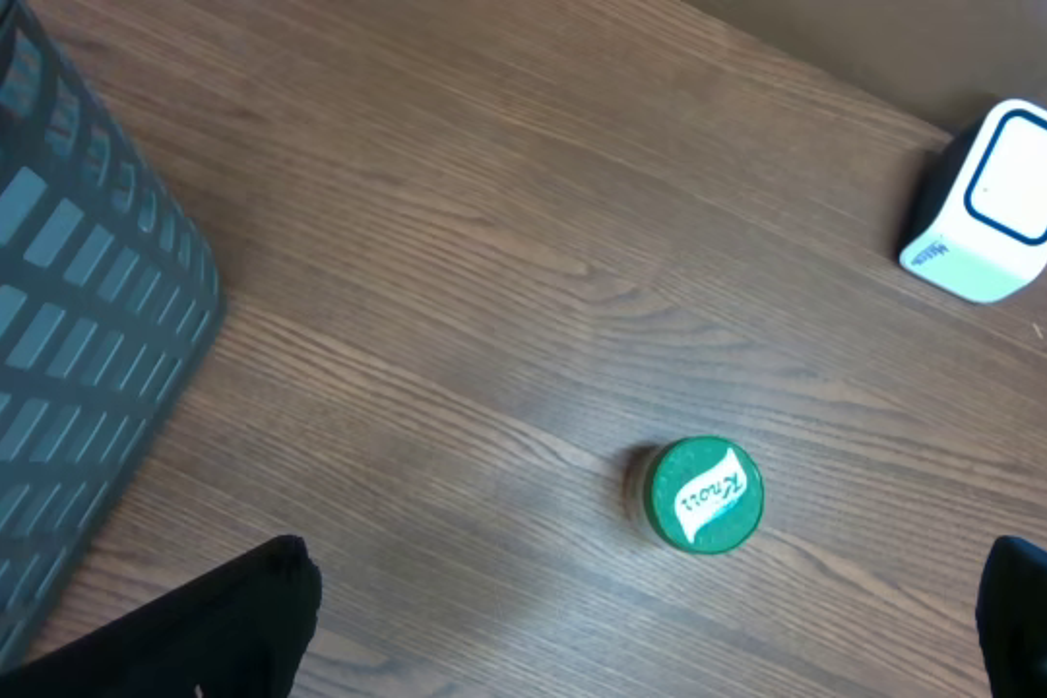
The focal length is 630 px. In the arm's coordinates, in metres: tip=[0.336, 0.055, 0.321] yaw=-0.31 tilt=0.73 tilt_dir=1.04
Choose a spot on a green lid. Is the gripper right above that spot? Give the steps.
Green lid: pixel (702, 485)
Spot straight below the gripper: (519, 526)
Error right in the image ≈ 0.096 m
Error up in the image ≈ 0.024 m
Image right, in the arm's axes = (cos(yaw), sin(yaw)) = (cos(-0.31), sin(-0.31)) = (0.952, -0.305)
Image up, in the arm's axes = (-sin(yaw), cos(yaw)) = (0.305, 0.952)
Move = error right × image right + error up × image up = 0.096 × (0.952, -0.305) + 0.024 × (0.305, 0.952) = (0.099, -0.006) m
Goal = tip + move = (0.336, 0.055) + (0.099, -0.006) = (0.435, 0.049) m
Distance to move = √(0.099² + (-0.006)²) = 0.099 m
Lined up (within 0.02 m)? 0.099 ≥ 0.02, so no
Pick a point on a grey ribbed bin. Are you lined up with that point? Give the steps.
Grey ribbed bin: pixel (107, 272)
Spot straight below the gripper: (519, 526)
Error right in the image ≈ -0.181 m
Error up in the image ≈ 0.102 m
Image right, in the arm's axes = (cos(yaw), sin(yaw)) = (cos(-0.31), sin(-0.31)) = (0.952, -0.305)
Image up, in the arm's axes = (-sin(yaw), cos(yaw)) = (0.305, 0.952)
Move = error right × image right + error up × image up = -0.181 × (0.952, -0.305) + 0.102 × (0.305, 0.952) = (-0.141, 0.152) m
Goal = tip + move = (0.336, 0.055) + (-0.141, 0.152) = (0.195, 0.207) m
Distance to move = √((-0.141)² + 0.152²) = 0.207 m
Lined up (within 0.02 m)? 0.207 ≥ 0.02, so no
